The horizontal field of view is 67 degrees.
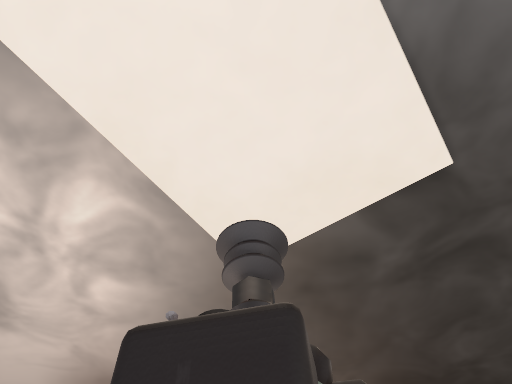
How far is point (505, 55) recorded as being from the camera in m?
0.20

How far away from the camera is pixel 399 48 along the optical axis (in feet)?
0.65

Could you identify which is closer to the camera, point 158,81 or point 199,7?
point 199,7

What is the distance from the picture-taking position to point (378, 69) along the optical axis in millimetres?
203

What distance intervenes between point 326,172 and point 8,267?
242 mm

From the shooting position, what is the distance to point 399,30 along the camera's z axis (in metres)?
0.19

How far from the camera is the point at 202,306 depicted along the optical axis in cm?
32.4

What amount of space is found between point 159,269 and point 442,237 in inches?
8.32

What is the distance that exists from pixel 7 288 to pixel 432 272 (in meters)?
0.33

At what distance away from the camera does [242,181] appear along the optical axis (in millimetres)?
244

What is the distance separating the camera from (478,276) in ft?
1.02

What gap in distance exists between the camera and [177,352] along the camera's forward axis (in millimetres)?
61

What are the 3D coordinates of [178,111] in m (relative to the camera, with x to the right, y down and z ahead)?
(-0.043, -0.044, 0.214)

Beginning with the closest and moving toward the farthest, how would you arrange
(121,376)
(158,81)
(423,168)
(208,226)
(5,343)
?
(121,376)
(158,81)
(423,168)
(208,226)
(5,343)

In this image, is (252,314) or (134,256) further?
(134,256)

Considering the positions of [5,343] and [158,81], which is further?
[5,343]

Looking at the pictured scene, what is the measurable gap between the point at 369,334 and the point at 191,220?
20.7 centimetres

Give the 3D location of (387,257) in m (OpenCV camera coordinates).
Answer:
(0.100, 0.050, 0.295)

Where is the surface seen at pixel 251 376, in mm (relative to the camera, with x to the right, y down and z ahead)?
(-1, 26, 56)

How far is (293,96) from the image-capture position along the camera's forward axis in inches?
8.29

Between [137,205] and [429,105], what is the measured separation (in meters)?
0.19

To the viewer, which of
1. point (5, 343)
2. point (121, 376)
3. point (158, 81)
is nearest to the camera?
point (121, 376)

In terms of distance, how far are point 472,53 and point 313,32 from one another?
0.09 metres
